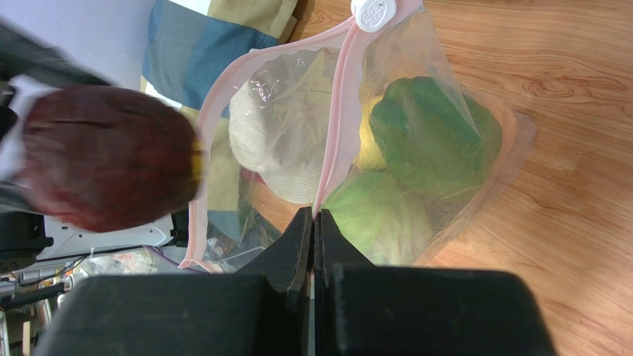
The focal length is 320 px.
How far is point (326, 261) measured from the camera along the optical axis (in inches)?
3.34

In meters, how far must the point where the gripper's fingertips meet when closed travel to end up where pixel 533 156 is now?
0.312

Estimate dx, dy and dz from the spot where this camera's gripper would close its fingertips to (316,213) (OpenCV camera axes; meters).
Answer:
(0.002, -0.001, -0.014)

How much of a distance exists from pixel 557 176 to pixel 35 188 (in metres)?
0.418

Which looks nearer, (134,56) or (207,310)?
(207,310)

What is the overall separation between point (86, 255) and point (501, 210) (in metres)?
0.986

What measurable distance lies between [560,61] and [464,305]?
0.405 m

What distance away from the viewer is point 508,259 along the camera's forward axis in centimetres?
35.8

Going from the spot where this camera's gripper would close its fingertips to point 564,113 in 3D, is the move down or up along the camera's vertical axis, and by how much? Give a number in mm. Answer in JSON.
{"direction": "up", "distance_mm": 82}

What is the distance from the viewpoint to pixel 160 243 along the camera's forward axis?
57.8cm

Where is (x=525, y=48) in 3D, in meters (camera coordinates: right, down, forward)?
(0.235, -0.141, 0.348)

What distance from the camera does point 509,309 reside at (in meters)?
0.031

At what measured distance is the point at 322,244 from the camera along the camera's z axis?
0.098m

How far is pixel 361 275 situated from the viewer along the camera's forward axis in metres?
0.034

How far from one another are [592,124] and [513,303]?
0.384 m

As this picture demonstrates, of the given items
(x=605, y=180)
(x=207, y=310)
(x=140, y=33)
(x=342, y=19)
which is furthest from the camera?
(x=140, y=33)

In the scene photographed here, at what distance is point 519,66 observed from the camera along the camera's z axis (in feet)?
1.157

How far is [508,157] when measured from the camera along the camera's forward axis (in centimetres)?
35.6

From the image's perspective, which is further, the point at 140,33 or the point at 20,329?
the point at 20,329

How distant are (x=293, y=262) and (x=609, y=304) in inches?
14.78

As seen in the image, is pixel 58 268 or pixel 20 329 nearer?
pixel 58 268

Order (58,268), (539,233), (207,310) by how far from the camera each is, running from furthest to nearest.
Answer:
(58,268) → (539,233) → (207,310)

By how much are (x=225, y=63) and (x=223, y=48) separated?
0.076 ft

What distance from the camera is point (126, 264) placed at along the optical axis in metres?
1.030

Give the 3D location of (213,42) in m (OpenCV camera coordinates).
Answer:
(-0.168, -0.228, 0.539)

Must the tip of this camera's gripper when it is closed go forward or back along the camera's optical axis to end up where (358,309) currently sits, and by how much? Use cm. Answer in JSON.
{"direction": "back", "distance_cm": 11.8}

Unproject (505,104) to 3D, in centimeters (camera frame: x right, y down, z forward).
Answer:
(22.0, -8.3, 36.1)
